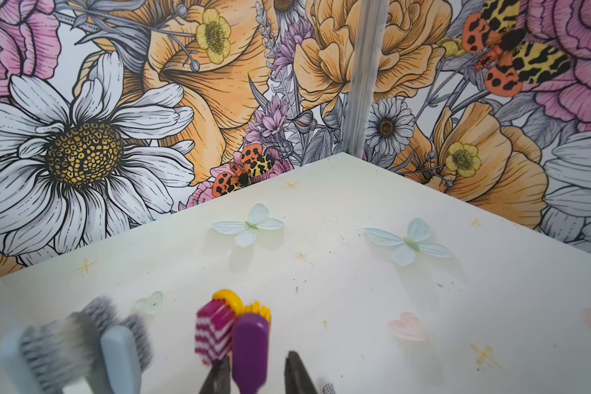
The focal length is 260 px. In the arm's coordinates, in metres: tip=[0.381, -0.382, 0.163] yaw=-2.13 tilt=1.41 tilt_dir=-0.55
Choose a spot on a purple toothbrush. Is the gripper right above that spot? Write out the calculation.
Purple toothbrush: pixel (249, 360)
Going straight down, the gripper lands at: (260, 369)
Error right in the picture ≈ -0.003 m
Error up in the picture ≈ -0.002 m
Picture right, in the arm's axes = (cos(yaw), sin(yaw)) = (cos(-2.13), sin(-2.13)) = (-0.531, -0.848)
Picture up, in the arm's axes = (-sin(yaw), cos(yaw)) = (0.848, -0.531)
Move = error right × picture right + error up × picture up = -0.003 × (-0.531, -0.848) + (-0.002) × (0.848, -0.531) = (0.000, 0.004) m
Goal = tip + move = (0.381, -0.382) + (0.000, 0.004) = (0.381, -0.378) m
Distance to move = √(0.000² + 0.004²) = 0.004 m
Lined up (within 0.02 m)? 0.004 < 0.02, so yes
